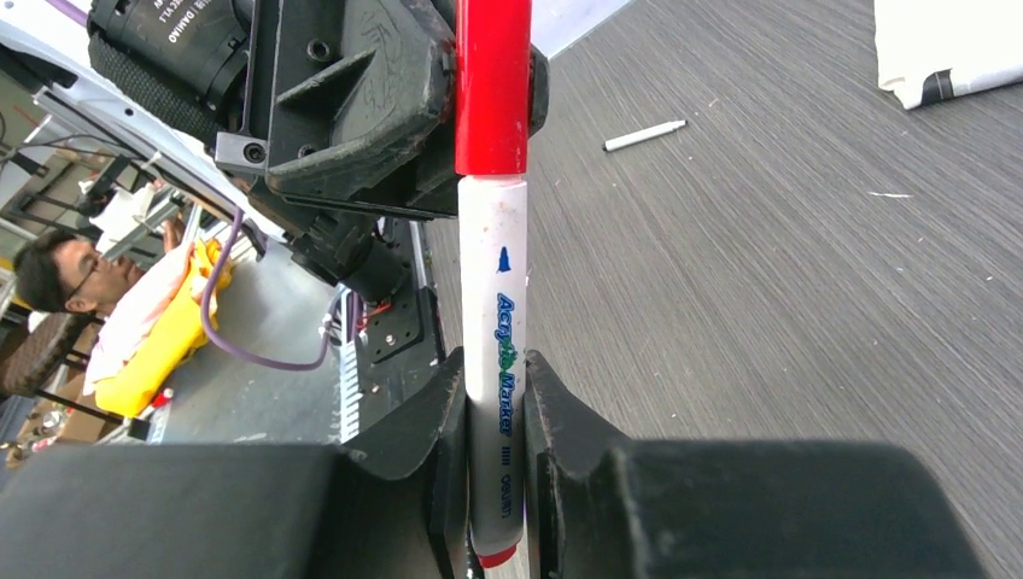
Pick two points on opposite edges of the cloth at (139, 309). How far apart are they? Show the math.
True size ≈ 27.8 cm
Edges: (83, 391), (185, 244)
Size in pixels = sqrt((185 - 83)^2 + (391 - 244)^2) = 179 px
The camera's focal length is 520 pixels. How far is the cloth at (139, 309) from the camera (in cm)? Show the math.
Distance from the camera = focal length * true size / size in pixels = 520 * 27.8 / 179 = 80.8 cm
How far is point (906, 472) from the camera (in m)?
0.033
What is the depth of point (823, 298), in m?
0.347
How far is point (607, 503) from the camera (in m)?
0.042
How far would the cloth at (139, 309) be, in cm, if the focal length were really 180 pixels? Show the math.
Distance from the camera = focal length * true size / size in pixels = 180 * 27.8 / 179 = 28.0 cm
